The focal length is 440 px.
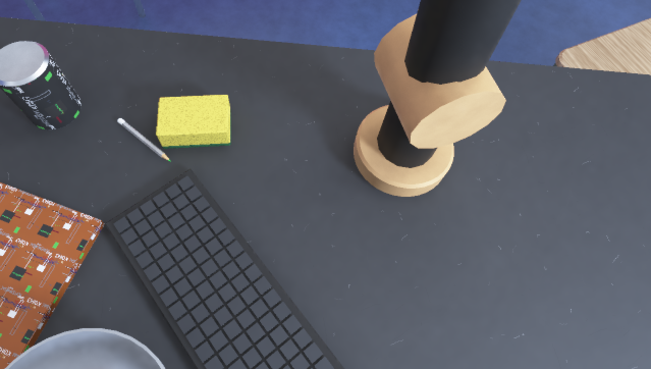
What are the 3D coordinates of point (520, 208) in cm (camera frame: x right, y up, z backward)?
(26.0, -3.2, -62.0)

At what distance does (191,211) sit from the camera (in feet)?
1.83

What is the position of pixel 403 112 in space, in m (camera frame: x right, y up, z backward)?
(0.081, 0.075, -0.465)

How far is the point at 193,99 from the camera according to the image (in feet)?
1.99

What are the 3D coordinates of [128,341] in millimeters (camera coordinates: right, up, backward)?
(-203, -162, -445)

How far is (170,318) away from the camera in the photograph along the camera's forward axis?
1.657 ft

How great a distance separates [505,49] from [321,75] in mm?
1514

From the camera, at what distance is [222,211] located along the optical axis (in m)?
0.57

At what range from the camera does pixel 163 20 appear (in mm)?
1854

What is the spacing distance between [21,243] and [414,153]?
1.645 feet

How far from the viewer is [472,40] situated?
0.38m

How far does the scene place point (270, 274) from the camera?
0.54 m

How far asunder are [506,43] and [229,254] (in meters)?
1.80

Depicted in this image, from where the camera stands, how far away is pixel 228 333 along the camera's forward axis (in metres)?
0.50

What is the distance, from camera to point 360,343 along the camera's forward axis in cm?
52.8
